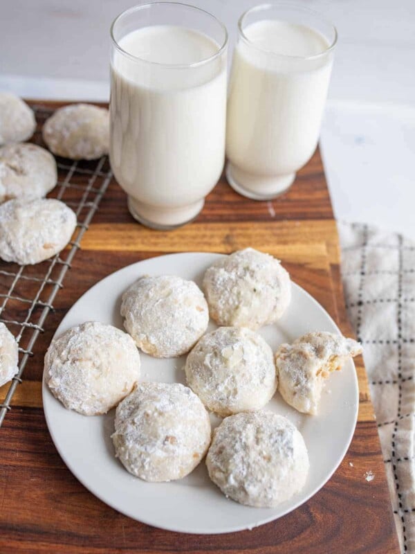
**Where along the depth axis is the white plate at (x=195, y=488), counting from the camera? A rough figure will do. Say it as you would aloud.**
Five hundred twenty-six millimetres

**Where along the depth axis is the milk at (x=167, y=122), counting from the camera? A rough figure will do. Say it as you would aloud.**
Five hundred ninety-five millimetres

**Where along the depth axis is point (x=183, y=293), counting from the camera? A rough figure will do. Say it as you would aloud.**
Five hundred ninety millimetres

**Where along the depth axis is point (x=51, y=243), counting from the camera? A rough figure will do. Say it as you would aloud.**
Six hundred thirty-one millimetres

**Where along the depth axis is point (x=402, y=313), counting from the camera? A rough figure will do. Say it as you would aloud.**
Six hundred seventy-seven millimetres

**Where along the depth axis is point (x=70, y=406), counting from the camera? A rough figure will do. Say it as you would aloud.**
Five hundred forty-six millimetres

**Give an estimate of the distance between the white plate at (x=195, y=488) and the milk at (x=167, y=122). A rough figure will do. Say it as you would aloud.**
Two hundred thirty millimetres

